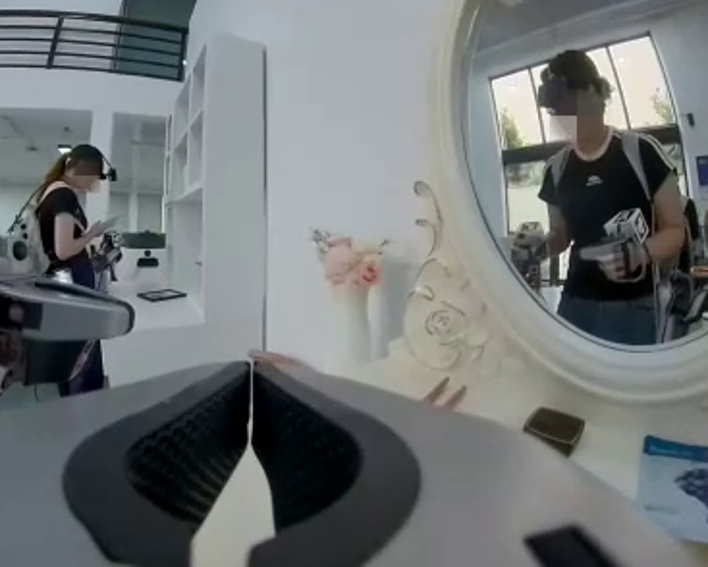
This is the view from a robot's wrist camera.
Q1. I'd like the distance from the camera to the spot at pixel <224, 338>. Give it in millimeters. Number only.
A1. 1027

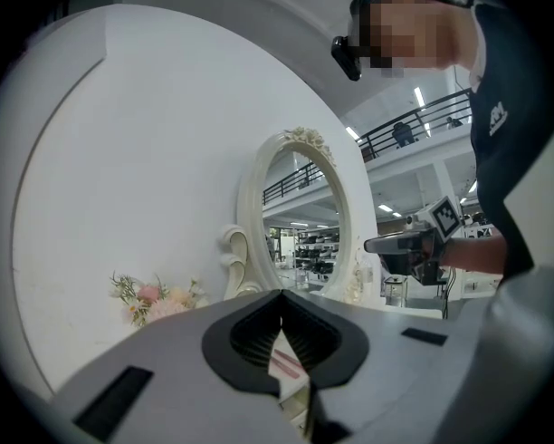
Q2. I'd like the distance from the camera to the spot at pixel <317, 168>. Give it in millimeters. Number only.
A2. 599

